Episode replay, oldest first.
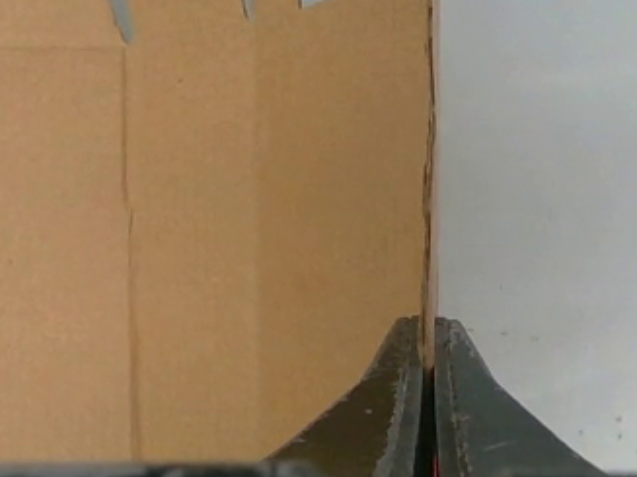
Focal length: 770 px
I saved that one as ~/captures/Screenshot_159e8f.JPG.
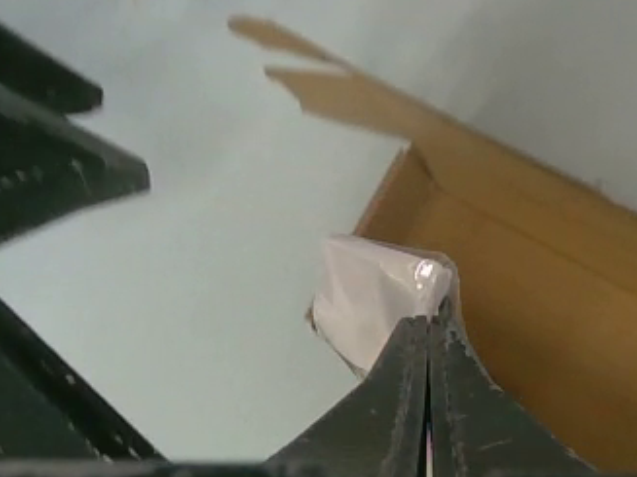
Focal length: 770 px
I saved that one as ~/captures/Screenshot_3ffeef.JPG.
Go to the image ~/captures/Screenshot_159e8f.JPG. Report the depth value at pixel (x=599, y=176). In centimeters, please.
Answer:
35.3 cm
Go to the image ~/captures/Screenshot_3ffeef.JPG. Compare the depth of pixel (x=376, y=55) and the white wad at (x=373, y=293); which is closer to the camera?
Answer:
the white wad at (x=373, y=293)
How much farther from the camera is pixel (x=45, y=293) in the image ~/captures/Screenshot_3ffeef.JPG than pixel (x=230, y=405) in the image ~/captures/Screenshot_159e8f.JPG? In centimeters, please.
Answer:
17.7 cm
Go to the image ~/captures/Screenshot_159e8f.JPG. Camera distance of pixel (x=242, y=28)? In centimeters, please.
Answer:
31.1 cm
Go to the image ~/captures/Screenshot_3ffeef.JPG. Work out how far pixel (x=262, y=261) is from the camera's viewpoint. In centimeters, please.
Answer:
41.9 cm
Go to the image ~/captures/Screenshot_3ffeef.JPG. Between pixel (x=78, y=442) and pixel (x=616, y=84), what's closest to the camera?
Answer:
pixel (x=616, y=84)
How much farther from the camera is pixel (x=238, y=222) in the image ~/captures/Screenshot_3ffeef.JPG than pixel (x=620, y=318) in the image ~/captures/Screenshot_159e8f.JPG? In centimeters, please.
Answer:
8.2 cm
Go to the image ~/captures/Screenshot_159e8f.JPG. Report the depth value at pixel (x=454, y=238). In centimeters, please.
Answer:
33.6 cm
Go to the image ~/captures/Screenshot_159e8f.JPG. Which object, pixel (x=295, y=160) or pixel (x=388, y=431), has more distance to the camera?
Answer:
pixel (x=295, y=160)
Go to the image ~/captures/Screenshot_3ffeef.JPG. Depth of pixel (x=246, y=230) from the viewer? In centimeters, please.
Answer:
42.6 cm
